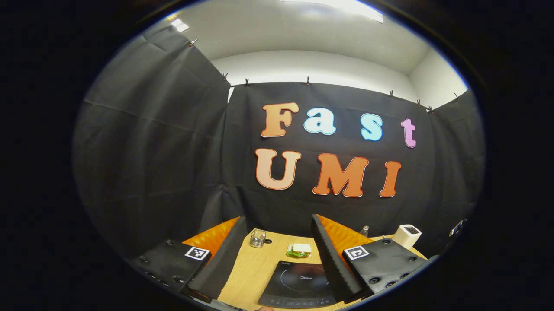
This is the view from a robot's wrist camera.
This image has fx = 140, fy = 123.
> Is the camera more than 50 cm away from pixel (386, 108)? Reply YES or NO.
YES
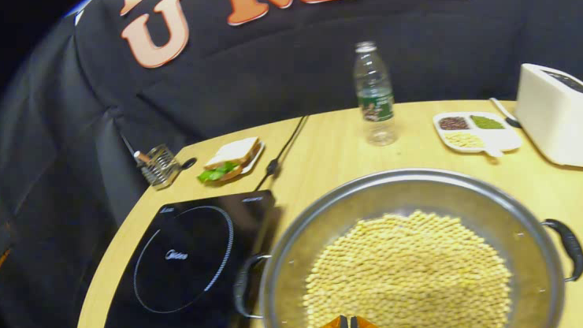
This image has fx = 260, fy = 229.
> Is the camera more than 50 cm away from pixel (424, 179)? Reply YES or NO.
NO
